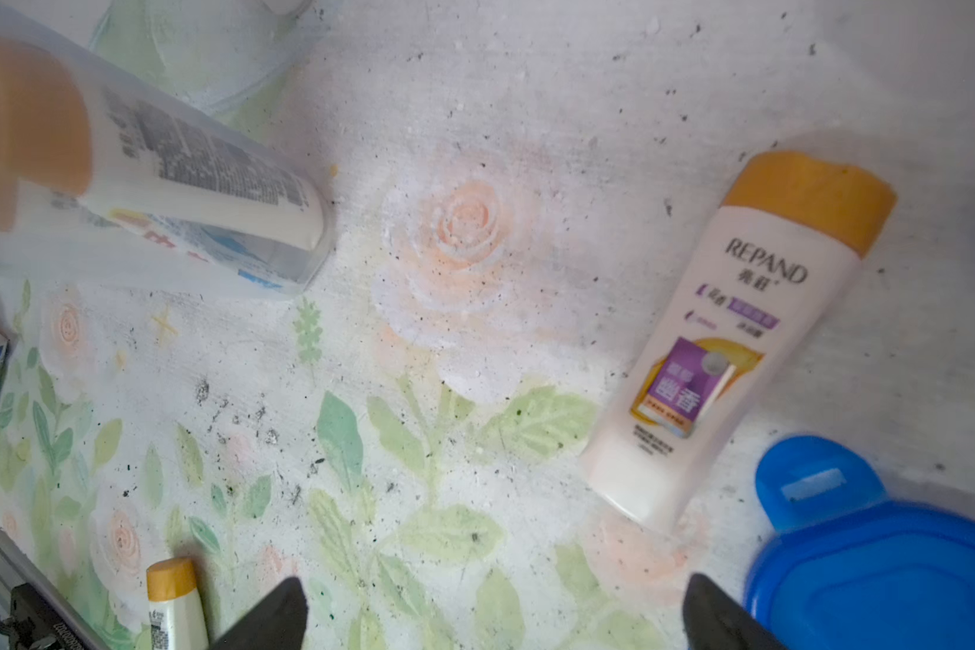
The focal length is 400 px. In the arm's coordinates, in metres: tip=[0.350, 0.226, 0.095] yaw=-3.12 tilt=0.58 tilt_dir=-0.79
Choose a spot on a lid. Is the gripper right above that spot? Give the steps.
Lid: at (827, 196)
Where the gripper would land: (574, 482)
Gap right in the image ≈ 0.076 m
Gap up in the image ≈ 0.096 m
Image right, in the arm's axes = (cos(yaw), sin(yaw)) = (cos(-3.12), sin(-3.12)) = (-1.000, -0.022)
Image up, in the arm's axes = (-sin(yaw), cos(yaw)) = (0.022, -1.000)
Move = gap right × image right + gap up × image up = 0.076 × (-1.000, -0.022) + 0.096 × (0.022, -1.000) = (-0.074, -0.098) m
New position = tip + move = (0.350, 0.226) + (-0.074, -0.098) = (0.276, 0.128) m
Length of the move = √((-0.074)² + (-0.098)²) = 0.123 m
Lined up (within 0.02 m)? 0.123 ≥ 0.02, so no
